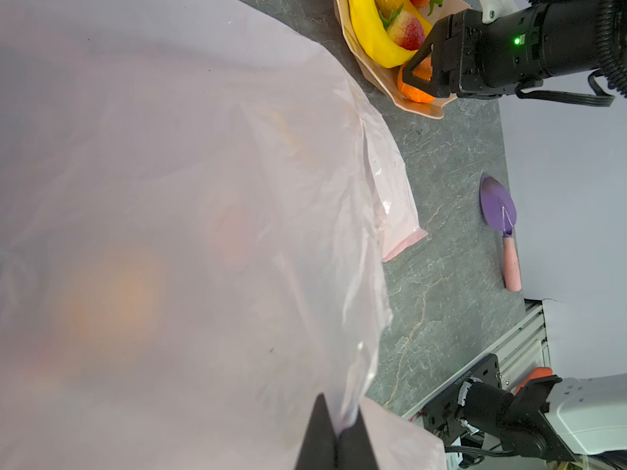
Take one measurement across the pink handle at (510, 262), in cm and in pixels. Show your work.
Physical span ≈ 9.8 cm
Opposite edges: (507, 237), (514, 291)
Span in the image = √((514 - 507)² + (291 - 237)²) = 54 px
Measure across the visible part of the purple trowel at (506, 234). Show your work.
Physical span ≈ 20.5 cm
Opposite edges: (488, 174), (521, 283)
Span in the image = √((521 - 488)² + (283 - 174)²) = 114 px
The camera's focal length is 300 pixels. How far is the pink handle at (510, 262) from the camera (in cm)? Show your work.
Depth = focal length × physical span / span in the image = 300 × 9.8 / 54 = 54.4 cm
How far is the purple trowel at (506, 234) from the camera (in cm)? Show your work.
Depth = focal length × physical span / span in the image = 300 × 20.5 / 114 = 53.9 cm
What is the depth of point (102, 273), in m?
0.230
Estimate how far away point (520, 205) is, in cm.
63.3
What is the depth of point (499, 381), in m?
0.524
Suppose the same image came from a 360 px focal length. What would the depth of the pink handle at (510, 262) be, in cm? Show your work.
Depth = focal length × physical span / span in the image = 360 × 9.8 / 54 = 65.3 cm
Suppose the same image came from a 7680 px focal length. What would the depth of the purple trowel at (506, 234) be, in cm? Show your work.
Depth = focal length × physical span / span in the image = 7680 × 20.5 / 114 = 1381.1 cm
